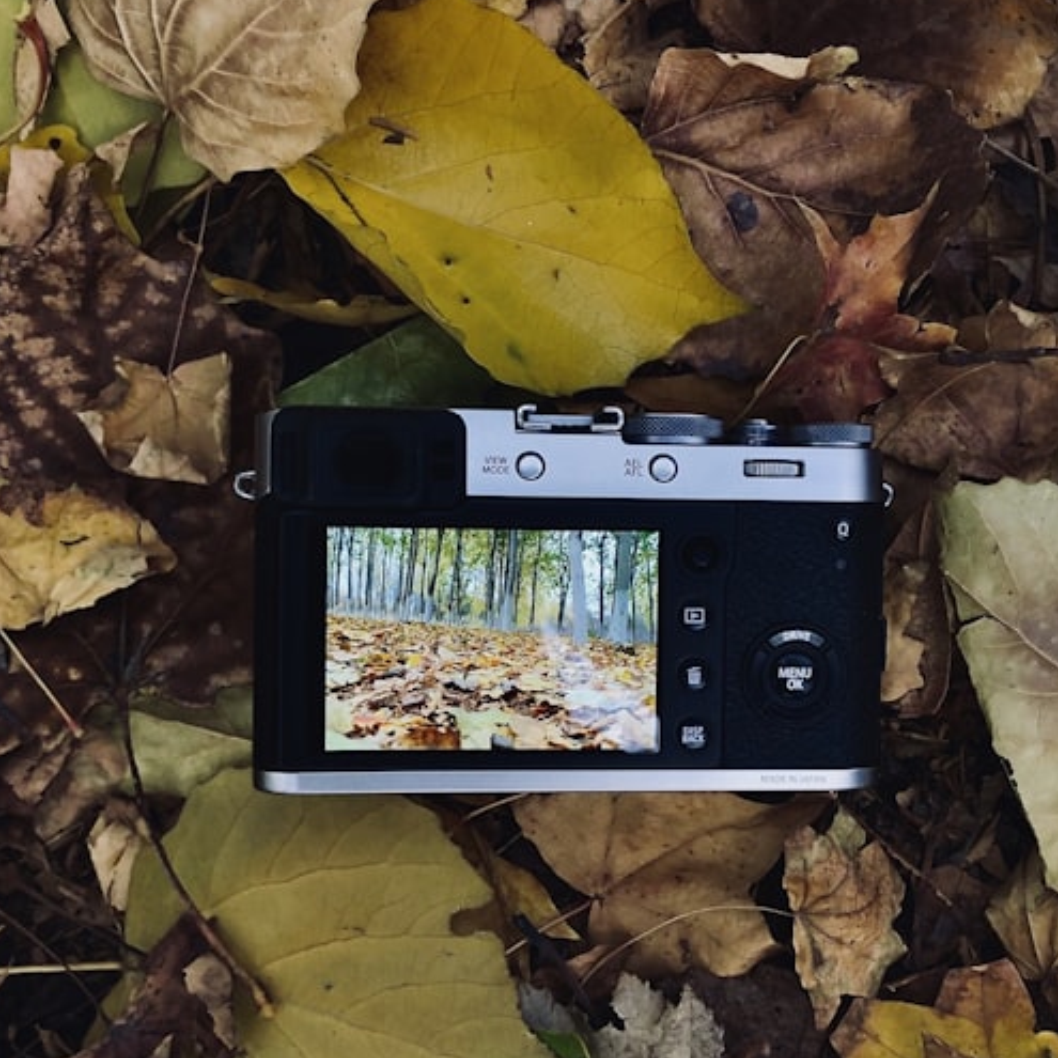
Q1. Edge to edge, how wide is the yellow leaf at (509, 201)? [cm]
A1. Approximately 5.4 cm

Q2. Give me the longest visible dimension of the camera at (565, 605). [cm]
A2. Approximately 11.9 cm

Q3. If I drew a straight line from the green leaf at (343, 1016) to the camera at (565, 605), how long would it be? [cm]
A3. Approximately 9.4 cm

